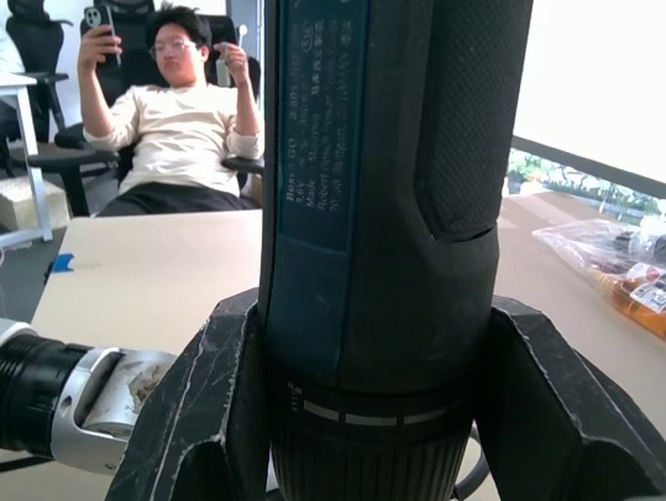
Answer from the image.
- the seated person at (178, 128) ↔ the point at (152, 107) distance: 12.9 cm
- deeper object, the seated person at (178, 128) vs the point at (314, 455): the seated person at (178, 128)
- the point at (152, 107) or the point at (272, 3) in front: the point at (272, 3)
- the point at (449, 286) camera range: 6.6 cm
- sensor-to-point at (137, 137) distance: 153.9 cm
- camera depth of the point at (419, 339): 6.8 cm
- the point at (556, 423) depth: 6.1 cm
